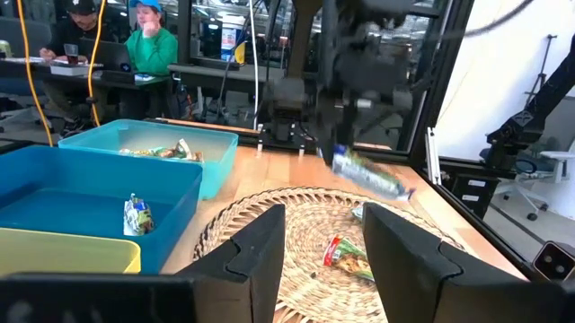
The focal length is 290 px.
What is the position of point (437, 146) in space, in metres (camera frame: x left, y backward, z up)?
(-0.374, -0.736, 0.046)

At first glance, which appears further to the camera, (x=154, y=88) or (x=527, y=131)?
(x=154, y=88)

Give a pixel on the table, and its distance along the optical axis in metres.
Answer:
(243, 174), 0.594 metres

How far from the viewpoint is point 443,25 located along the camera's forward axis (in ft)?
2.198

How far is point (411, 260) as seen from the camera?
68mm

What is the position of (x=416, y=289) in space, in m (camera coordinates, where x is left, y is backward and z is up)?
(-0.029, -0.067, -0.029)

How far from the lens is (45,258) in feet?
0.854

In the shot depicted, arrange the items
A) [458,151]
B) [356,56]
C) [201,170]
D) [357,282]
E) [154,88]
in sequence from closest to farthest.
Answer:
[356,56] → [357,282] → [201,170] → [458,151] → [154,88]

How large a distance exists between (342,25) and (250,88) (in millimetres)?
788

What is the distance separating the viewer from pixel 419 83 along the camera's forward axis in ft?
2.373

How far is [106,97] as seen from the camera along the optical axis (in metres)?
2.049

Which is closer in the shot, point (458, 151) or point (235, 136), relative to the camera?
point (235, 136)

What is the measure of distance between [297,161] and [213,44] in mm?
868

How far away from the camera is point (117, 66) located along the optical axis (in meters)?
2.188

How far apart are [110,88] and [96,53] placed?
0.321 metres

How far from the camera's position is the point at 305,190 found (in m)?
0.549

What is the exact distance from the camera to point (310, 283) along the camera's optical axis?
325 millimetres

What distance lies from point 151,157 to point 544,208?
357.1 cm
